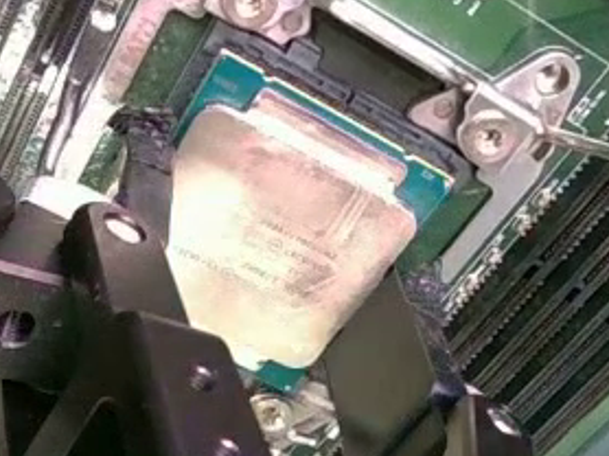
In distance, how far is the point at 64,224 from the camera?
0.114 m

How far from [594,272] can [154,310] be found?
0.100 meters

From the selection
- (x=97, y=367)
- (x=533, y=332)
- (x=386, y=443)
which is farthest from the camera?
(x=533, y=332)

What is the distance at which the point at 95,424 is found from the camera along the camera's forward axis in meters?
0.087

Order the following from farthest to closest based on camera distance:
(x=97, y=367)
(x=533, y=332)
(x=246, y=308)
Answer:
(x=533, y=332)
(x=246, y=308)
(x=97, y=367)

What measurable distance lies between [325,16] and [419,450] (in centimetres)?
6.9

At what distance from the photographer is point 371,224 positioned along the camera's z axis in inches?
5.86

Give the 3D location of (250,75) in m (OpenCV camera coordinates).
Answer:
(-0.009, -0.024, 0.140)

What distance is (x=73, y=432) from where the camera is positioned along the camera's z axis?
89 millimetres

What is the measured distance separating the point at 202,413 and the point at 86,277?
0.029 m

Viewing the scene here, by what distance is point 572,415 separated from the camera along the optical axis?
0.187 m

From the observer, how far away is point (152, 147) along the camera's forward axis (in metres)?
0.137

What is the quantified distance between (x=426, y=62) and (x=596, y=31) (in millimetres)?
29

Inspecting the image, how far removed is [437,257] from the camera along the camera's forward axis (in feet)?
0.549

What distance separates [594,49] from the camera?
0.151 meters

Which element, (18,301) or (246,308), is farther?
(246,308)

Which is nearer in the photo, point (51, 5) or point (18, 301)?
point (18, 301)

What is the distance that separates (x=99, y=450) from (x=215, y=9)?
3.01 inches

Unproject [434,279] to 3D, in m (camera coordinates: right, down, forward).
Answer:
(0.023, 0.009, 0.157)

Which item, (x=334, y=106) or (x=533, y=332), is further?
(x=533, y=332)

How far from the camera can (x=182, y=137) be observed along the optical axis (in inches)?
5.59

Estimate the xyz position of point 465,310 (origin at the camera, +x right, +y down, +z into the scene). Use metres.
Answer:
(0.031, 0.016, 0.173)

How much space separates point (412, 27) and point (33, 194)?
0.067 meters
